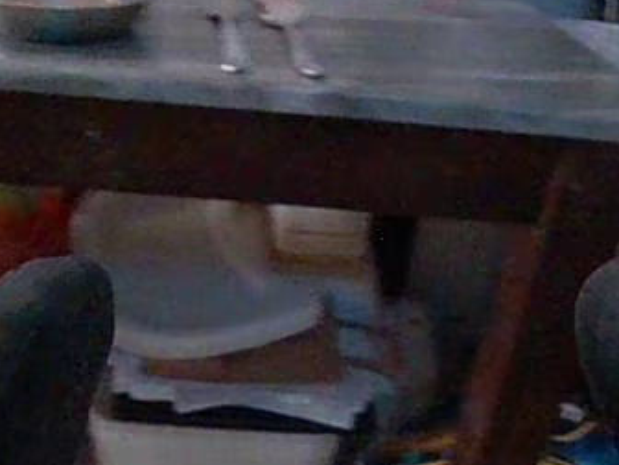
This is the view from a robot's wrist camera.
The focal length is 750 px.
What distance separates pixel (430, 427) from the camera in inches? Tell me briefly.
The camera is 39.3 inches from pixel (430, 427).
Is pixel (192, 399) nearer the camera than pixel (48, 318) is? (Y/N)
N
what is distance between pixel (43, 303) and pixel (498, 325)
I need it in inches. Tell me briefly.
Roughly 21.5 inches in a straight line.
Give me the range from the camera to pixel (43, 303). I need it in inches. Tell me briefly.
That's 3.1 inches.
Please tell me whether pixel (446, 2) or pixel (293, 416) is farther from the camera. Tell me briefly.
It's pixel (293, 416).
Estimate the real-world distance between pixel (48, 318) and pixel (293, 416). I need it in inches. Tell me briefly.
I get 32.1 inches.
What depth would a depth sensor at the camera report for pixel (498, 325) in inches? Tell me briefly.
It's 23.3 inches away.
